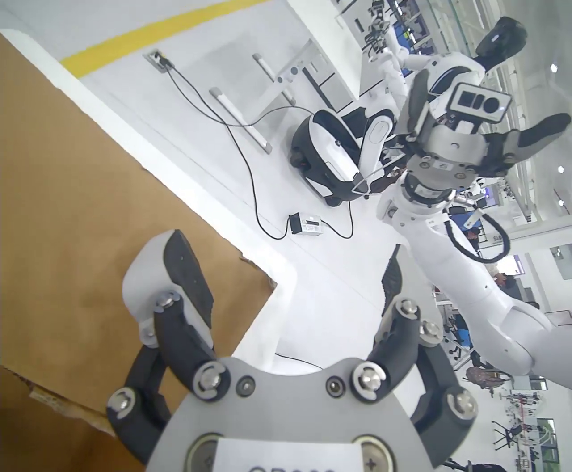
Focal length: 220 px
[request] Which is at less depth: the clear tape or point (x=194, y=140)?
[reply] The camera can't see the clear tape from here.
